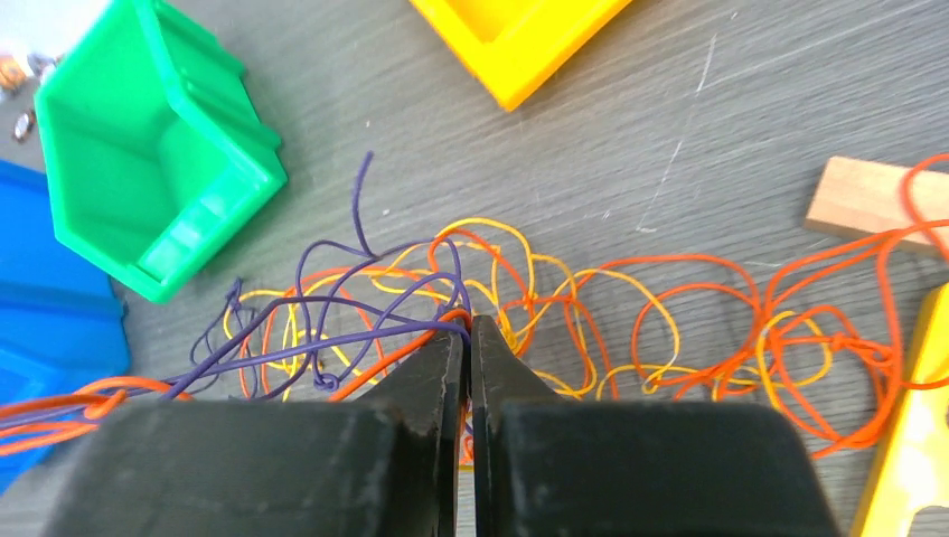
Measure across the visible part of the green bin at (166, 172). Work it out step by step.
Physical span ≈ 16.6 cm
Edges: (57, 238), (233, 57)
Span in pixels = √((233 - 57)² + (238 - 57)²) = 252 px
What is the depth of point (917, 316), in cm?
16.5
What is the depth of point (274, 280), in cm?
30.6
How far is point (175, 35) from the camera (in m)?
0.304
